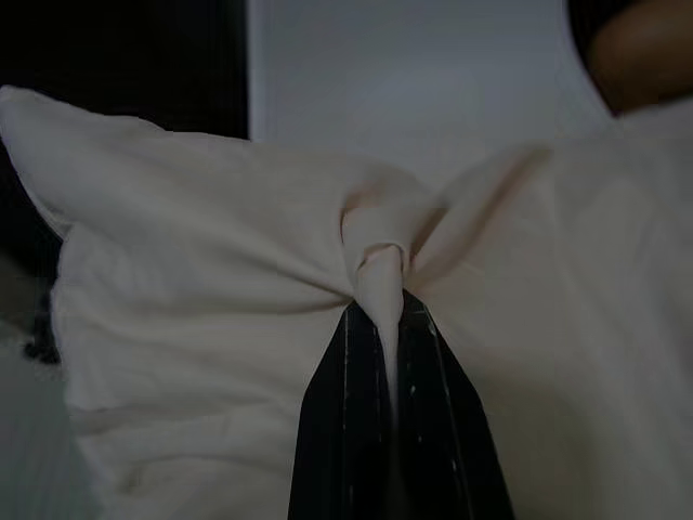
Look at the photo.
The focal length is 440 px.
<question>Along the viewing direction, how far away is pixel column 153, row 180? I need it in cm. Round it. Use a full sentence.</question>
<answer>The photo places pixel column 153, row 180 at a depth of 14 cm.</answer>
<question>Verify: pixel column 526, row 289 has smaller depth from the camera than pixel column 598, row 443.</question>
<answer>No</answer>
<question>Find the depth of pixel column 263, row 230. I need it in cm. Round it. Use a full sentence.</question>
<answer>Seen from the camera, pixel column 263, row 230 lies at a depth of 13 cm.</answer>
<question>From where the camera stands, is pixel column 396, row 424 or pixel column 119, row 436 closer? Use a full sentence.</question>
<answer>Weighing pixel column 396, row 424 against pixel column 119, row 436 for camera distance, the nearer is pixel column 396, row 424.</answer>
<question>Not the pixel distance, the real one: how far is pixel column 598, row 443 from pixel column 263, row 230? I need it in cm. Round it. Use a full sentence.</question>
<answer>A string stretched from pixel column 598, row 443 to pixel column 263, row 230 would measure 10 cm.</answer>
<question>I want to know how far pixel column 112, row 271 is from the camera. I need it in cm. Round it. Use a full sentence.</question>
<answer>Relative to the camera, pixel column 112, row 271 sits at a depth of 14 cm.</answer>
